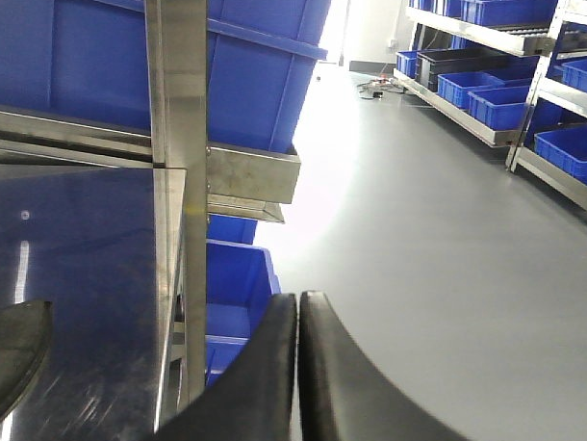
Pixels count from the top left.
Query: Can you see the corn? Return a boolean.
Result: false
